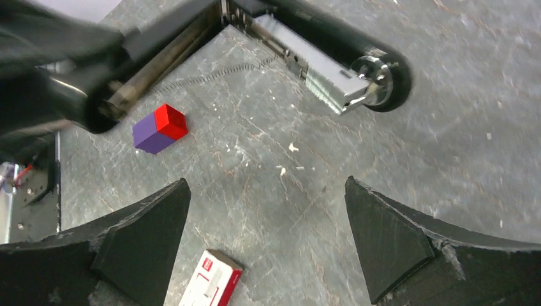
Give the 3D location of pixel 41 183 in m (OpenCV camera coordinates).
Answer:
(-0.363, 0.047, 0.436)

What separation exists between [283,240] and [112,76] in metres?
0.183

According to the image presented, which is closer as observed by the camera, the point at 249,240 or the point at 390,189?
the point at 390,189

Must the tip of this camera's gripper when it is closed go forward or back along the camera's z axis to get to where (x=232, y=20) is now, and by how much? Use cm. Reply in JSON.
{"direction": "forward", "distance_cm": 3.3}

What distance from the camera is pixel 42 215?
0.418 meters

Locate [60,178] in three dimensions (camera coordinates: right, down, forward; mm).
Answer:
(-334, 40, 437)

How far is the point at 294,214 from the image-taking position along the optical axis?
247mm

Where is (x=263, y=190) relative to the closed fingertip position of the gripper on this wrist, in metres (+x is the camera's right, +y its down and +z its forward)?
(-0.004, 0.019, 0.119)

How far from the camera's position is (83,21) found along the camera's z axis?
60.5 cm

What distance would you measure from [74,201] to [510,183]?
50.0 cm

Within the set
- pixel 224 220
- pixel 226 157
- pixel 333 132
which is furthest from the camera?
pixel 226 157

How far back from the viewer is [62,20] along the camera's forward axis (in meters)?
0.138

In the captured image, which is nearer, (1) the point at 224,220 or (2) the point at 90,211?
(1) the point at 224,220

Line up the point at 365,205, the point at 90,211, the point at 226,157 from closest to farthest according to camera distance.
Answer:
the point at 365,205
the point at 226,157
the point at 90,211

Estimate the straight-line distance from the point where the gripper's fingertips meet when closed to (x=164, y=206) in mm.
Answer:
55

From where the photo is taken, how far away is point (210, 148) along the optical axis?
0.316m

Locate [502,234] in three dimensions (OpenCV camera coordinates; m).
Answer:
(0.153, 0.053, 0.180)

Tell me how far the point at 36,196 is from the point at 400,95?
20.91 inches

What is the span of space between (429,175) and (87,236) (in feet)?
0.718

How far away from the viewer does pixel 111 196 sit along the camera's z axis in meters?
0.366

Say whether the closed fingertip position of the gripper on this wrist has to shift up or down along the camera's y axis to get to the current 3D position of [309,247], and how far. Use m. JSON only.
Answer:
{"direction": "down", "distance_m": 0.062}

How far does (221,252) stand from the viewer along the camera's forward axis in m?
0.267

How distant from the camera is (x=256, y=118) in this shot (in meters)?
0.301

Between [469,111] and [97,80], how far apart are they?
24.9 cm

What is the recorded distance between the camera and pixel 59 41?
0.426 ft

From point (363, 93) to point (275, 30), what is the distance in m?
0.065
